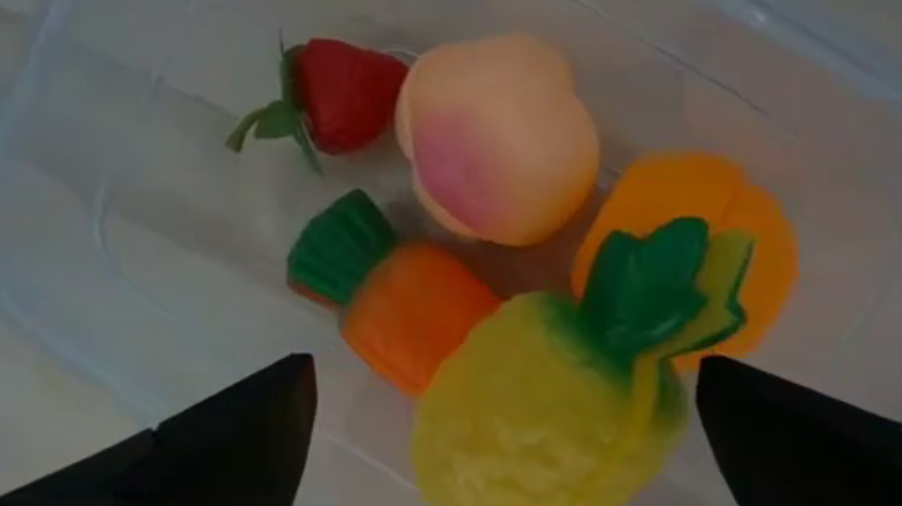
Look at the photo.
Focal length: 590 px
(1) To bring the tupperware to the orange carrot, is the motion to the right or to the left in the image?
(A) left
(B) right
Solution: (B) right
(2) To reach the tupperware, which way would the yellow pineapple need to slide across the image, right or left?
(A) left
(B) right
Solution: (A) left
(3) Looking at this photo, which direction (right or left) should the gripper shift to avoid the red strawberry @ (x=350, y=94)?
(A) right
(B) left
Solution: (A) right
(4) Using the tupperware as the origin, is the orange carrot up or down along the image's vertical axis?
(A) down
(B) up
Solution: (A) down
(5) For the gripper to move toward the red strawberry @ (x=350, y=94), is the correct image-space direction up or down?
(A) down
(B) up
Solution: (B) up
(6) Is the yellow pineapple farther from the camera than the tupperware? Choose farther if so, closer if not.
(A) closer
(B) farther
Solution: (A) closer
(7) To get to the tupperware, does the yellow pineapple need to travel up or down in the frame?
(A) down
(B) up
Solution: (B) up
